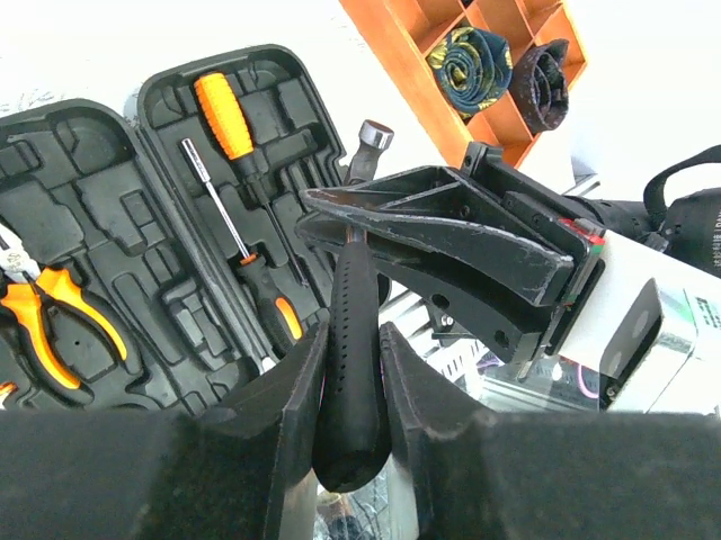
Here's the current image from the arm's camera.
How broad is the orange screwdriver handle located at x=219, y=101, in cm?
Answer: 2.7 cm
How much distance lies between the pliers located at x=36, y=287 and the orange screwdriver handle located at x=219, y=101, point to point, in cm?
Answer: 17.8 cm
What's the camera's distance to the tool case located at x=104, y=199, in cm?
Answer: 29.2 cm
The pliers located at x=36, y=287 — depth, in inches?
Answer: 10.9 in
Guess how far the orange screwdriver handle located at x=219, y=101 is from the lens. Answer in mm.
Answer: 327 mm
